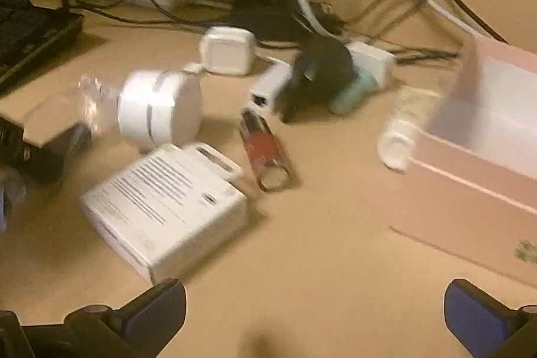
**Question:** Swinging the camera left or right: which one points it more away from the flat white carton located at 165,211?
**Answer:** Right.

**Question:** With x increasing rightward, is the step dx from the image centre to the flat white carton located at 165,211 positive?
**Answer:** No.

